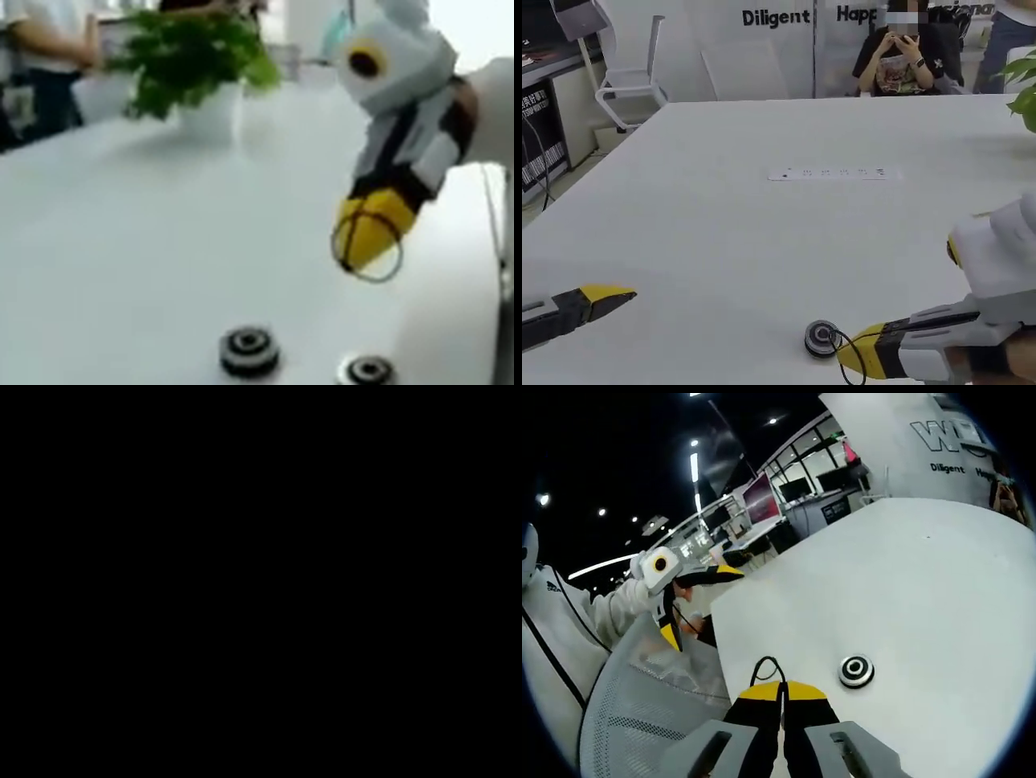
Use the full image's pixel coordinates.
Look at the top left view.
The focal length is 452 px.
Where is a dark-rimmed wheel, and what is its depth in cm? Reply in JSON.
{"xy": [252, 351], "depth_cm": 30.5}
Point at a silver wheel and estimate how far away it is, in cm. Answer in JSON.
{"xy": [364, 382], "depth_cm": 26.8}
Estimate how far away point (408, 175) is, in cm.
24.5
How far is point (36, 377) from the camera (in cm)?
31.2
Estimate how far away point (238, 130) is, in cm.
104.9
